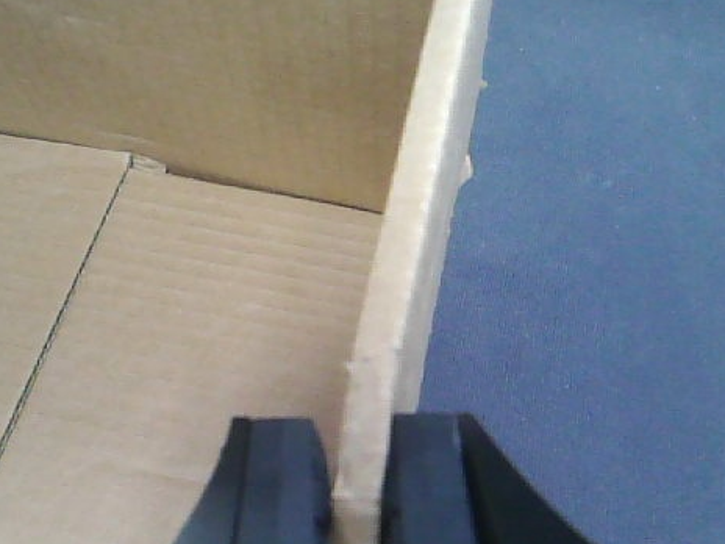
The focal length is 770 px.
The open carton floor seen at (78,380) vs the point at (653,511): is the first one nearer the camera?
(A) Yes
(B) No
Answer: A
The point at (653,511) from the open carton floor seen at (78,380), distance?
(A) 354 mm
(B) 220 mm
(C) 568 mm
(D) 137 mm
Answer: A
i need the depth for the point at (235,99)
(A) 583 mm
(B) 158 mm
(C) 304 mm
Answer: C
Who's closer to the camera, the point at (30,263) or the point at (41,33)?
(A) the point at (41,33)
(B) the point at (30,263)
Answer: A
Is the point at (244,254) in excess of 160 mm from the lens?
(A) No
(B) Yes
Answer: B
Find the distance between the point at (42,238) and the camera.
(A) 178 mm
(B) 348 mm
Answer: B
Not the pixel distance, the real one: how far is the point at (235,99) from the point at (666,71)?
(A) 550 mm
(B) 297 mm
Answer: A
